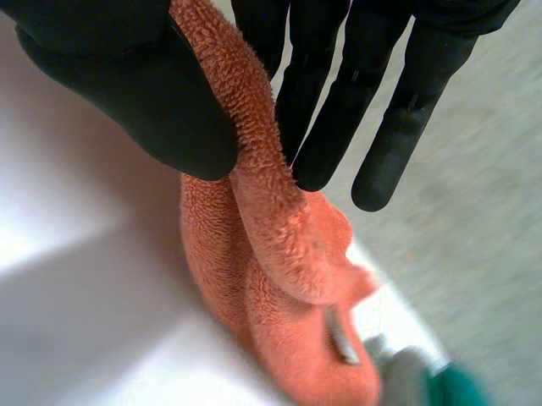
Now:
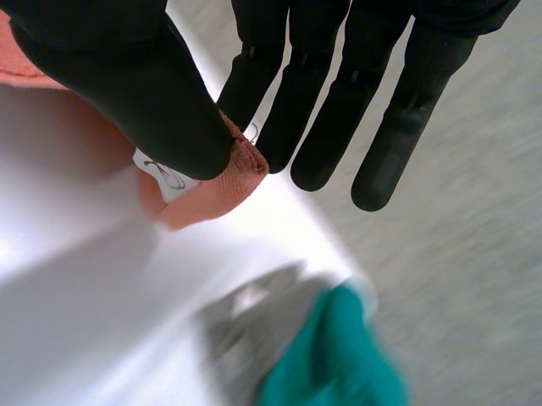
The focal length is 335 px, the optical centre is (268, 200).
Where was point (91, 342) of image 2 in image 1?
out of view
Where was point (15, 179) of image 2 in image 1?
[86, 291]
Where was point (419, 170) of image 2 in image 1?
[489, 215]
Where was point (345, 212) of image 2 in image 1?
[404, 263]
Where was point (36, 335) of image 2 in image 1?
out of view
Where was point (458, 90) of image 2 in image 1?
[530, 127]
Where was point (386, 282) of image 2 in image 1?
[457, 340]
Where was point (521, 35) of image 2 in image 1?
out of view
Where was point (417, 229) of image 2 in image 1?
[491, 280]
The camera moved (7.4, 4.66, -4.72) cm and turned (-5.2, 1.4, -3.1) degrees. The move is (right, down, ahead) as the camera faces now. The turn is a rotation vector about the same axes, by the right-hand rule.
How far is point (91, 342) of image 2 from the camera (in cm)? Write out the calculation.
Match in image 1: out of view, so can't triangulate
Depth by eye: about 23.2 cm
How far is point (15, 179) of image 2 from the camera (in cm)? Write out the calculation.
Match in image 1: (86, 291)
Lens distortion: small
Corrected for the turn = (86, 291) rotated by (5.2, -1.4, 3.1) degrees = (75, 250)
Parallax in y = 250 - 179 = 71 px
Pixels from centre = 250 - 200 = 50 px
Depth = (focal length * move down - pixels from centre * move ahead) / parallax = (335 * 4.66 - 50 * (-4.72)) / 71 = (1561.1 - (-236)) / 71 = 1797.1 / 71 = 25.3 cm
